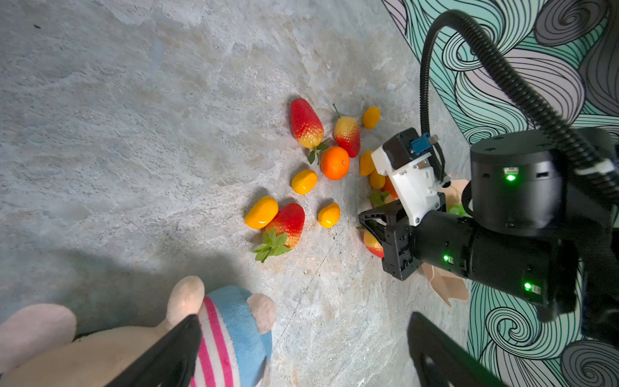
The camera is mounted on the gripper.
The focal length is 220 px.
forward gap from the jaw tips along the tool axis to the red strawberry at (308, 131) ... 0.204 meters.
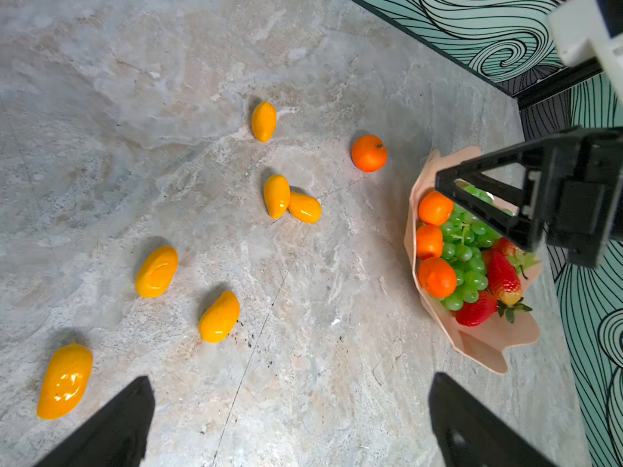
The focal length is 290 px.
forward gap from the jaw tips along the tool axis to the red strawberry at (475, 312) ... 0.192 meters.
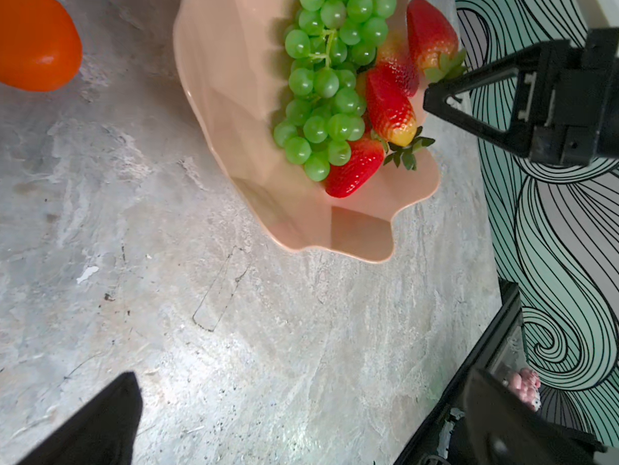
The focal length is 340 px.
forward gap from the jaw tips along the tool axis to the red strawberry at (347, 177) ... 0.172 meters.
